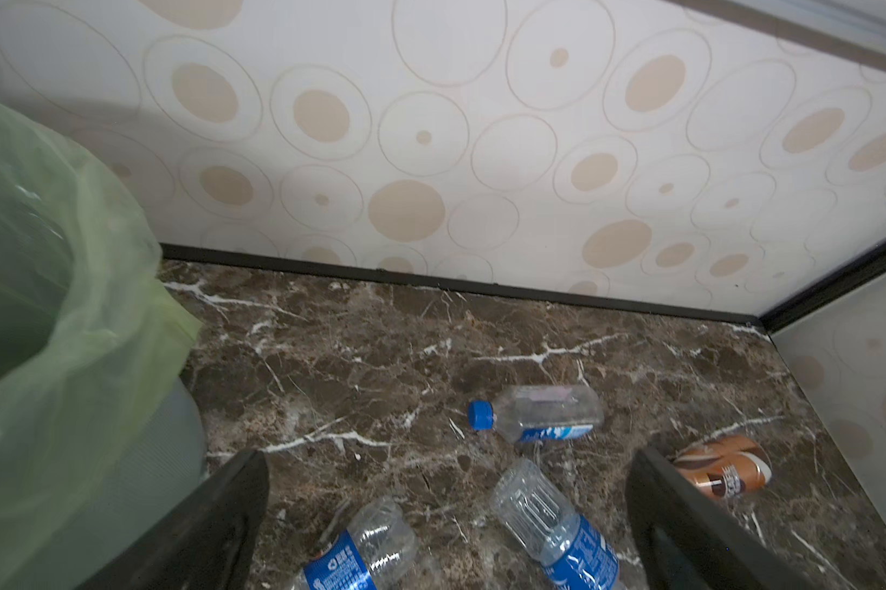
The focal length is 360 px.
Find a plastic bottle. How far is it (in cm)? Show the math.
Location: (556, 534)
Edge pixels: (533, 558), (581, 516)
Apparent size = √((581 - 533)² + (558 - 516)²) = 64 px
True size ≈ 6.1 cm
Depth = focal length × true size / apparent size = 360 × 6.1 / 64 = 34.3 cm
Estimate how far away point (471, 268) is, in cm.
59.5
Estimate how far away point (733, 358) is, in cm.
62.8
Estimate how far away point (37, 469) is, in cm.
12.8
